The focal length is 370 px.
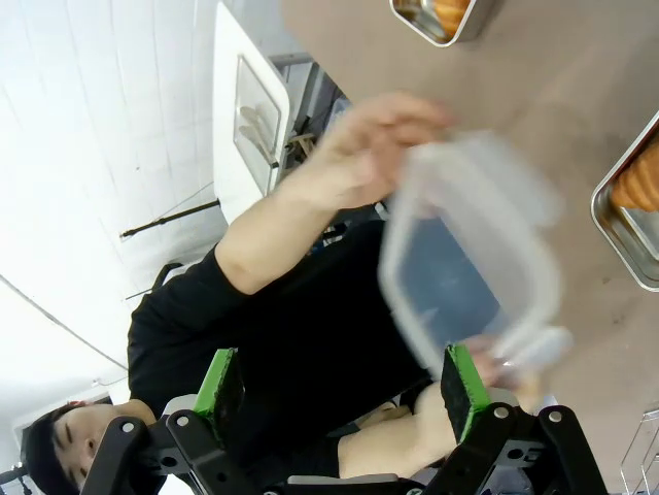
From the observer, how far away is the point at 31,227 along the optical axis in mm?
1980

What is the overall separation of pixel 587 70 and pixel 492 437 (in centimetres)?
39.6

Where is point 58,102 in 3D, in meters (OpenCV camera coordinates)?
(-1.411, -0.768, 1.475)

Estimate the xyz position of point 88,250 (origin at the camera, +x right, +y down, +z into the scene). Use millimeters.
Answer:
(-1921, 1, 2559)

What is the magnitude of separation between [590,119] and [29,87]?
2.114m

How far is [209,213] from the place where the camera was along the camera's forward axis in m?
3.199

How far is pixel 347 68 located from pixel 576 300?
0.548 meters

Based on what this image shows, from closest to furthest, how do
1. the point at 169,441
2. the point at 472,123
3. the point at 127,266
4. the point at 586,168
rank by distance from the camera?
the point at 169,441 → the point at 586,168 → the point at 472,123 → the point at 127,266

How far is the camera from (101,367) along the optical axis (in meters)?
4.534

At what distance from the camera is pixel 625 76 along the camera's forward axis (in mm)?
260

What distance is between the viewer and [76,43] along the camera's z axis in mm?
1289

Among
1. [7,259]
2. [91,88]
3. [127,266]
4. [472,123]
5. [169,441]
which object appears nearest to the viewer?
[169,441]

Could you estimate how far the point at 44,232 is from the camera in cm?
210.4

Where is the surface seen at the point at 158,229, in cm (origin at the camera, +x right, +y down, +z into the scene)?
(-143.7, -17.2, 292.9)

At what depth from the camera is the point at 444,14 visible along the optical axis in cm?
38.1

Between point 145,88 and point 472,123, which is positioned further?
point 145,88

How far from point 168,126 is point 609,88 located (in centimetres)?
232.9

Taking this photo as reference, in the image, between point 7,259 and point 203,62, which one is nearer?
point 203,62

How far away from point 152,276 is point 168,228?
772mm

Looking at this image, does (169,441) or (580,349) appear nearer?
(169,441)

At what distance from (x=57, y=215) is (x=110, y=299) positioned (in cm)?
149.0

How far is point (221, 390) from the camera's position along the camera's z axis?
0.112 metres

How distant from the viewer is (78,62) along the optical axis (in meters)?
1.378
